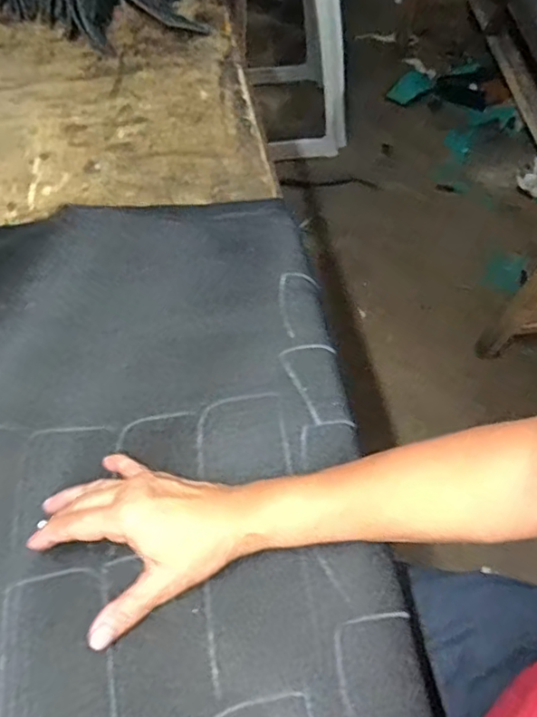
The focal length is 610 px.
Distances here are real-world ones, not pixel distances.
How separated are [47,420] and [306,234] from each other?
1.21 metres

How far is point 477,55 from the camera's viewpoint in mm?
1964

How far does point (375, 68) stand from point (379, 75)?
0.03 meters

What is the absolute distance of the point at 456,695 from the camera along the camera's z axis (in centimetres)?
43.5

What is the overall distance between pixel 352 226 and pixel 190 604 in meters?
1.35

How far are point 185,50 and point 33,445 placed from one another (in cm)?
51.6

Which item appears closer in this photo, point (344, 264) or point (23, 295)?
point (23, 295)

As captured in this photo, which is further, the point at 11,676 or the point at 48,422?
the point at 48,422

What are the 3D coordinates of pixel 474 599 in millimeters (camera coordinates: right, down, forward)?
(171, 199, 479)

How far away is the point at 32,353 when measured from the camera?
1.629ft

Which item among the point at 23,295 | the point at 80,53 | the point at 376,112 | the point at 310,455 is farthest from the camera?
the point at 376,112

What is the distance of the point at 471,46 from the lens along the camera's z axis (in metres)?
2.00

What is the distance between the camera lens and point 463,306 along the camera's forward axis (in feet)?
4.92

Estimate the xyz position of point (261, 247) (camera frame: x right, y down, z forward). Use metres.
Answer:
(-0.004, -0.102, 0.571)

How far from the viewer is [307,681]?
14.12 inches

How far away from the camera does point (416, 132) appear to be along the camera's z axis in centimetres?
176.5

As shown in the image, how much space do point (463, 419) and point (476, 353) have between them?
0.19 metres

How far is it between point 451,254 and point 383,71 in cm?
69.5

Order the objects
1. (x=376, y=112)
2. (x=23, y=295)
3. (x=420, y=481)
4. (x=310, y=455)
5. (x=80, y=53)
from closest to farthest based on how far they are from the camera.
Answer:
(x=420, y=481) < (x=310, y=455) < (x=23, y=295) < (x=80, y=53) < (x=376, y=112)

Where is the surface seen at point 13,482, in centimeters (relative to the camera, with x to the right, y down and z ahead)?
(-17.6, 8.8, 45.5)

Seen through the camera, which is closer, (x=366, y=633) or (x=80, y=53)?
(x=366, y=633)

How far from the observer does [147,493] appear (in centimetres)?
39.3

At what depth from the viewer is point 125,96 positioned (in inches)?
27.70
